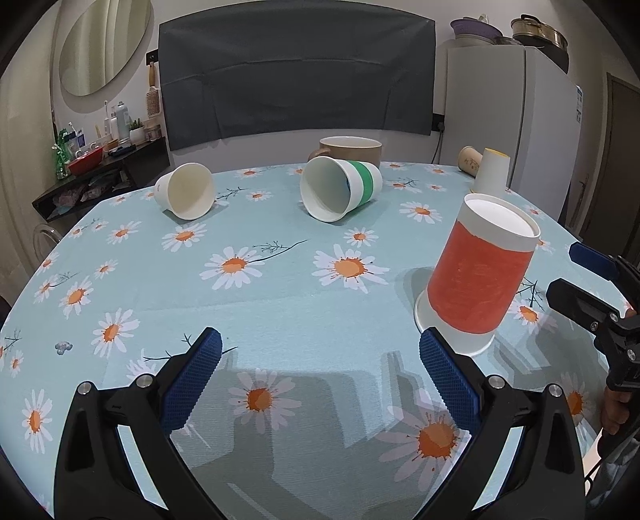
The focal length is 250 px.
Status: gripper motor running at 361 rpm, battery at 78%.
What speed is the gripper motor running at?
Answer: 361 rpm
Which is the more faraway one, the green-striped cup at x=340, y=188 or the red cup at x=478, y=276?
Answer: The farther one is the green-striped cup.
the depth at the spot at x=224, y=179?
Answer: Roughly 416 millimeters.
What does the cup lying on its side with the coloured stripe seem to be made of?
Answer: It seems to be made of paper.
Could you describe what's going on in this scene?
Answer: Several cups are standing or lying on a table covered with a flowery cloth, with black gripper jaws reaching in from the bottom edge. Behind the table there is a large dark panel on the wall, a fridge with pots on top, and a small shelf crowded with bottles and other items.
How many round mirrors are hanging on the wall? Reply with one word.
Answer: One
how far away is the white cup at x=186, y=196 from the camera in this shot
Answer: It's 280 millimeters away.
